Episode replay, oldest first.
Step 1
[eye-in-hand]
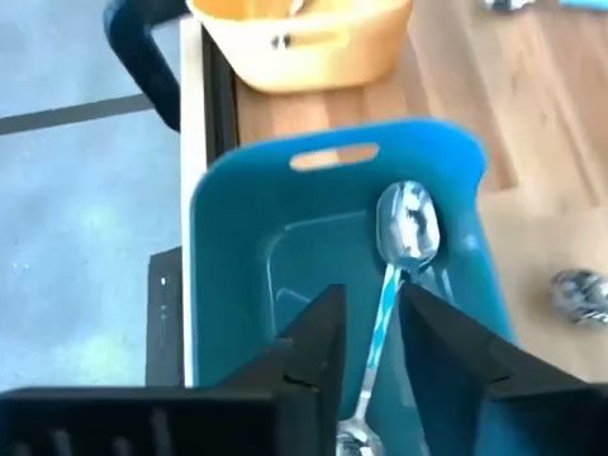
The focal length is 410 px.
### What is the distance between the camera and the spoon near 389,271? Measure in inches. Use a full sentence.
The estimated depth of the spoon near 389,271 from the camera is 9.6 inches.

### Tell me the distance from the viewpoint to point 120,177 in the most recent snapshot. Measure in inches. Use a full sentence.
Point 120,177 in the most recent snapshot is at a depth of 52.5 inches.

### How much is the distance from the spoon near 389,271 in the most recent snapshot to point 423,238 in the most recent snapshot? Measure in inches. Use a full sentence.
The distance separating the spoon near 389,271 in the most recent snapshot and point 423,238 in the most recent snapshot is roughly 1.2 inches.

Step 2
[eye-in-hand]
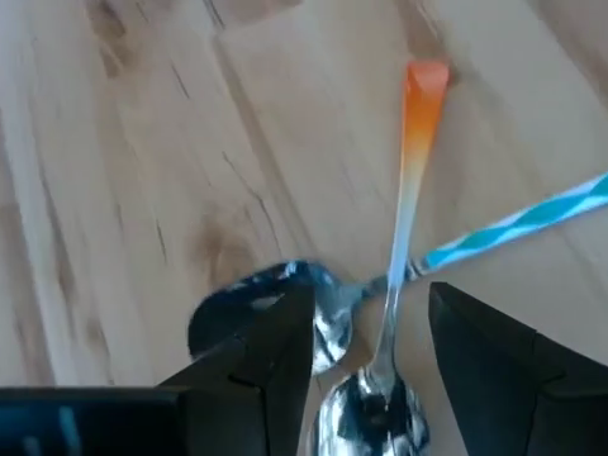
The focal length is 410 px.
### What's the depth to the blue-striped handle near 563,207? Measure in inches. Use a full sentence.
The picture puts the blue-striped handle near 563,207 at a depth of 5.2 inches.

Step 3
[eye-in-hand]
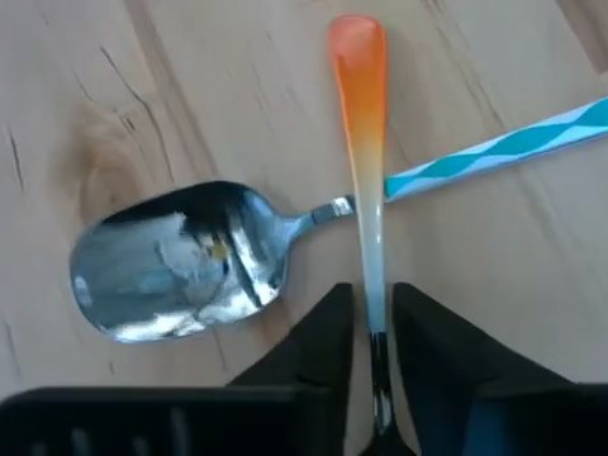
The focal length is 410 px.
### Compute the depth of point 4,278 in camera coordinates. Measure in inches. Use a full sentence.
The distance from the camera to point 4,278 is 4.3 inches.

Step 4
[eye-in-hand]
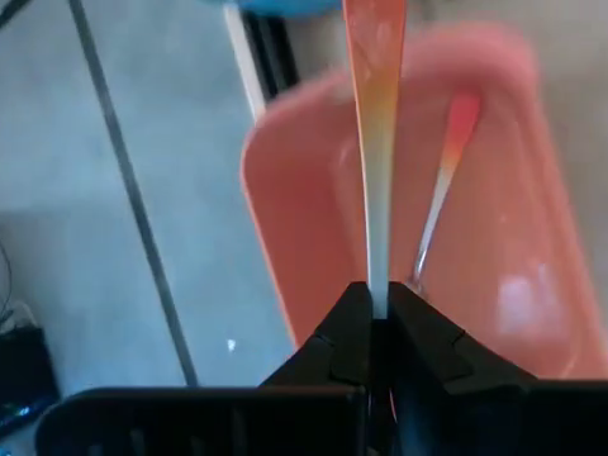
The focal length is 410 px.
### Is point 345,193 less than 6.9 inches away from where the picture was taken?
No.

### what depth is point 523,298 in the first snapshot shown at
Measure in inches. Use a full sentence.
Point 523,298 in the first snapshot shown appears at a camera distance of 9.3 inches.

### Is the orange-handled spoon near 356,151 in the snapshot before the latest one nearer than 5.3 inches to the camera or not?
Yes.

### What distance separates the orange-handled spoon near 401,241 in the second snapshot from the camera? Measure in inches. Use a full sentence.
The distance between the lens and the orange-handled spoon near 401,241 in the second snapshot is 5.5 inches.

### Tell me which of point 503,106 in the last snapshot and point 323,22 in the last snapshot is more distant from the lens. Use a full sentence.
Of point 503,106 in the last snapshot and point 323,22 in the last snapshot, the one farther from the camera is point 323,22 in the last snapshot.

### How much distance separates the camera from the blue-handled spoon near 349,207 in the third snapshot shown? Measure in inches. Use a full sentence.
The distance from the camera to the blue-handled spoon near 349,207 in the third snapshot shown is 4.1 inches.

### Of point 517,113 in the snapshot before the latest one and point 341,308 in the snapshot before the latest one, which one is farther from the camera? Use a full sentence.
Of the pair point 341,308 in the snapshot before the latest one and point 517,113 in the snapshot before the latest one, the one farther out is point 517,113 in the snapshot before the latest one.

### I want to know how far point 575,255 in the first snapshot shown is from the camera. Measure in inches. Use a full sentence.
The camera sees point 575,255 in the first snapshot shown at a depth of 9.5 inches.

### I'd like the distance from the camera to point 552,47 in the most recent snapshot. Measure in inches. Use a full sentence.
The camera sees point 552,47 in the most recent snapshot at a depth of 7.7 inches.

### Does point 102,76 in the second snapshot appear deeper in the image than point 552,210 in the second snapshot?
Yes.

